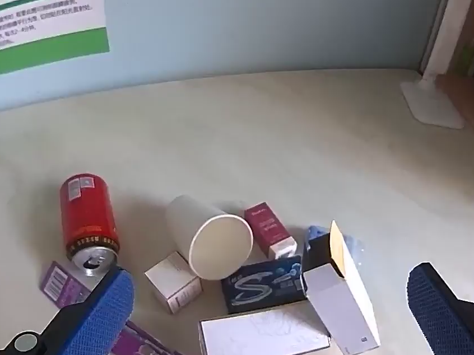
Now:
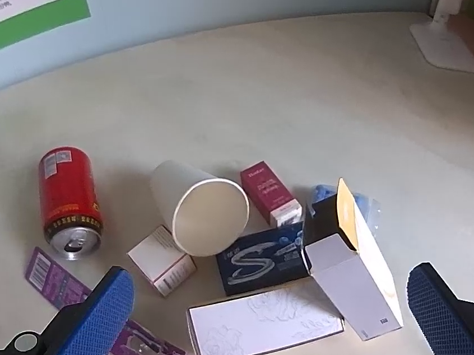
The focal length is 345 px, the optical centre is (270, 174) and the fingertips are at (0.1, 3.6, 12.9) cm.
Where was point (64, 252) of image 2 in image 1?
[83, 268]
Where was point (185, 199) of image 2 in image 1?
[201, 231]
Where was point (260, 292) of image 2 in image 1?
[261, 311]
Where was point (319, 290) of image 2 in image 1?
[311, 310]
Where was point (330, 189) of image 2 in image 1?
[322, 230]
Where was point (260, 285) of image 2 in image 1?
[259, 306]
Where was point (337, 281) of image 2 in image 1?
[327, 302]
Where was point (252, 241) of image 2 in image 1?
[253, 269]
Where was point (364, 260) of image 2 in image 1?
[350, 287]
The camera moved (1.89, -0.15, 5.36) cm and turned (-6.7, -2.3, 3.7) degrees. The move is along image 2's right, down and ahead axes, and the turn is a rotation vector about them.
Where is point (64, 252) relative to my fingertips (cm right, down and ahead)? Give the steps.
Same point in image 1: (83, 268)
Lens distortion: too large to triangulate
Estimated depth ≈ 28.8 cm
Right of the camera ≈ -20.1 cm
Down from the camera ≈ 7.7 cm
Offset = (right, down, depth) - fingertips = (-20.1, 7.7, 28.8) - (0.1, 3.6, 12.9) = (-20.2, 4.1, 15.9) cm
Would the fingertips close on that exact spot? no
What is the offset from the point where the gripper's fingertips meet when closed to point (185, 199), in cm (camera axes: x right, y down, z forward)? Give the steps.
Same point in image 1: (201, 231)
Lens distortion: small
With the camera's turn undone = (201, 231) rotated by (6.7, 2.3, -3.7) degrees = (219, 194)
Disparity in x = 219 - 185 = 34 px
Pixels from centre = 219 - 270 = -51 px
Depth = (focal length * move right - pixels from centre * move ahead) / disparity = (345 * 1.89 - (-51) * 5.36) / 34 = (652.05 - (-273.36)) / 34 = 925.41 / 34 = 27.2 cm
Right of the camera ≈ -6.9 cm
Down from the camera ≈ 2.0 cm
Offset = (right, down, depth) - fingertips = (-6.9, 2.0, 27.2) - (0.1, 3.6, 12.9) = (-7.0, -1.6, 14.3) cm
Would the fingertips close on that exact spot? no
